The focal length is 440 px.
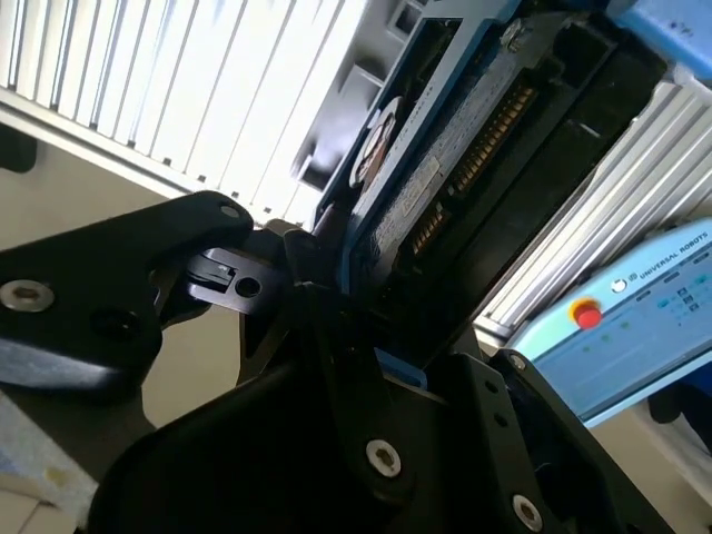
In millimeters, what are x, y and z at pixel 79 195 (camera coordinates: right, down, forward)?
(-874, -221, 1391)

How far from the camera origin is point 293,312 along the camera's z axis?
0.097 metres

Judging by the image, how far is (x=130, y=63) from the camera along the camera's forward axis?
0.437 m

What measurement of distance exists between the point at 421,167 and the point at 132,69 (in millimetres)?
439

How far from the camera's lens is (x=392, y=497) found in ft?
0.200

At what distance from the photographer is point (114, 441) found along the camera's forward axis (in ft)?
0.203

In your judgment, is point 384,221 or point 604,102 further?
point 384,221

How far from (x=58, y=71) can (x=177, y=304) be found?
0.477m

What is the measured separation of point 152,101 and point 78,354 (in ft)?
1.530

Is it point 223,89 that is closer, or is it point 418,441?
point 418,441

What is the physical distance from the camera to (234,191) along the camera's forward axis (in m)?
0.505

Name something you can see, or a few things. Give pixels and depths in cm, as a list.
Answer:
- teach pendant [634,302]: 53.1 cm
- disk [445,167]: 10.4 cm

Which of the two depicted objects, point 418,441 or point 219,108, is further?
point 219,108

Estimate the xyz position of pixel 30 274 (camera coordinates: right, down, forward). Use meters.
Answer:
(-0.051, 0.002, 0.069)

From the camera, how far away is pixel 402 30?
0.384 m

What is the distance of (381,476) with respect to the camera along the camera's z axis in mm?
63

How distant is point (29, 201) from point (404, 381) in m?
1.698

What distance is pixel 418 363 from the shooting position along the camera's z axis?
0.365ft
